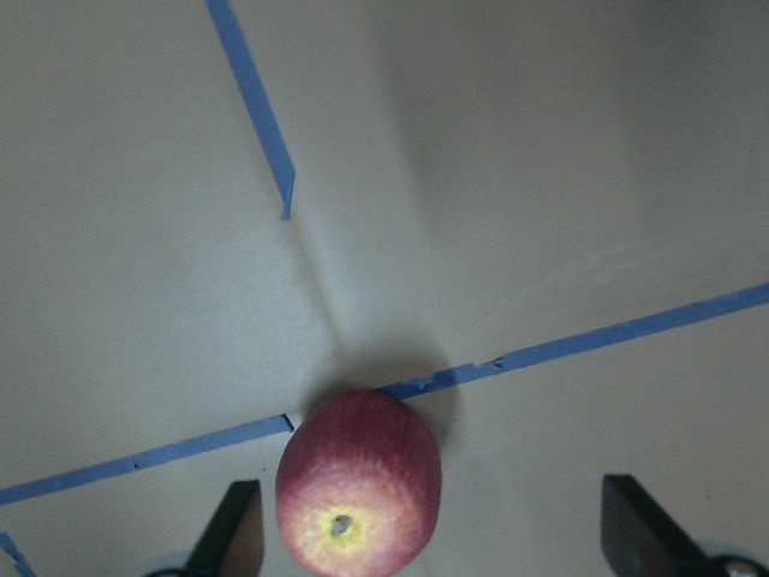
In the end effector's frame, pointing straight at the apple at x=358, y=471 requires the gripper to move down.
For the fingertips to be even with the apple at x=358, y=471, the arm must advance 2.3 inches.
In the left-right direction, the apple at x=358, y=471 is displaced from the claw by 0.9 inches left.
